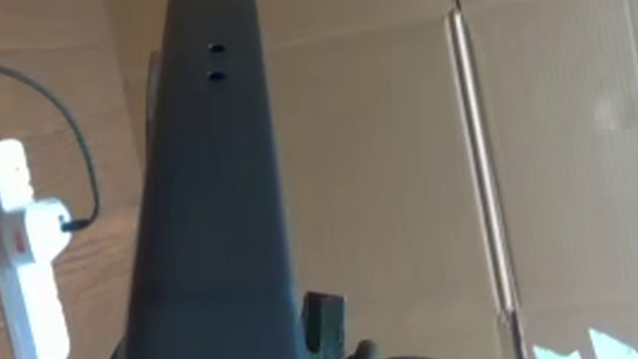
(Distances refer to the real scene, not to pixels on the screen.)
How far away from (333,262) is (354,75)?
0.796ft

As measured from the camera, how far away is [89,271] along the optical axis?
83.2 cm

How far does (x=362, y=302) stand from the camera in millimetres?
1038

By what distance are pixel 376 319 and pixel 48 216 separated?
0.519 metres

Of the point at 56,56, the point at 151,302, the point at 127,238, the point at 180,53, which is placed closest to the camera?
the point at 151,302

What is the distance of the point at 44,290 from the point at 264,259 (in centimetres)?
64.5

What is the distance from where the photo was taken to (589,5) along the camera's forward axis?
944 mm

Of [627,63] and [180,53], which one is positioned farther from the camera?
[627,63]

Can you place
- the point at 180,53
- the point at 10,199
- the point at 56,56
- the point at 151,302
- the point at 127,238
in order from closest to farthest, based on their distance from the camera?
the point at 151,302 < the point at 180,53 < the point at 10,199 < the point at 56,56 < the point at 127,238

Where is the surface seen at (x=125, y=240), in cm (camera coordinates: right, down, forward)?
(-23.9, 7.5, 94.2)

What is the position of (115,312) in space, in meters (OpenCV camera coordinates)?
(-0.235, 0.152, 0.888)

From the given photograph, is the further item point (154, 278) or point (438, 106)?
point (438, 106)

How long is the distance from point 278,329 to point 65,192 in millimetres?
776

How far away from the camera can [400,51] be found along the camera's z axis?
972mm

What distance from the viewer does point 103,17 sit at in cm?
98.3

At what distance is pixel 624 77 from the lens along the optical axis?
957mm

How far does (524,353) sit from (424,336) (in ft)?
0.402

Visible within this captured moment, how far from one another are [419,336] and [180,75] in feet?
3.179

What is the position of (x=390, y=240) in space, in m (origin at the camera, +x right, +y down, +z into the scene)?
(0.087, 0.075, 1.019)

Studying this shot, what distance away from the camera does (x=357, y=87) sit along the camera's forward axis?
98.5 cm

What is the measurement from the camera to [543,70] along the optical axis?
96.3 centimetres

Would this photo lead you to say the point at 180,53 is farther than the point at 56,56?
No

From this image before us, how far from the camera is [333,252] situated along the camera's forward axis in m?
1.029
